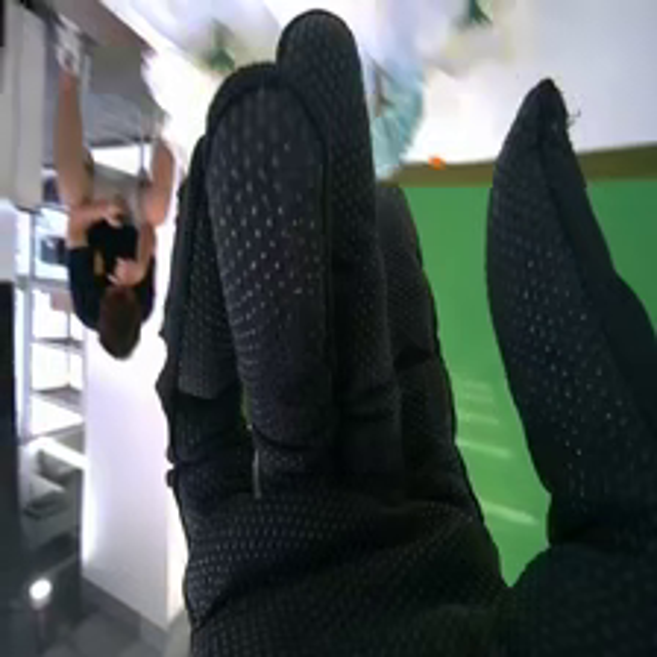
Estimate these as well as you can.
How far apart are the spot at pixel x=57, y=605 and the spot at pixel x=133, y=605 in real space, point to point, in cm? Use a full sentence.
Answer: Going straight from the spot at pixel x=57, y=605 to the spot at pixel x=133, y=605 covers 79.9 centimetres.
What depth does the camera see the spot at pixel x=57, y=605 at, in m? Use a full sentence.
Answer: The spot at pixel x=57, y=605 is at a depth of 3.104 metres.
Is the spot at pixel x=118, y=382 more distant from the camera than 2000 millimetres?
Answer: Yes.
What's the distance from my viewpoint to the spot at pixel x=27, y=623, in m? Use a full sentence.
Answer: The spot at pixel x=27, y=623 sits 2.965 metres from the camera.
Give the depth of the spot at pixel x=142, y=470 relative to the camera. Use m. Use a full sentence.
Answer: The spot at pixel x=142, y=470 has a depth from the camera of 2.928 metres.
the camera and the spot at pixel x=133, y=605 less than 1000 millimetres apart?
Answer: No.
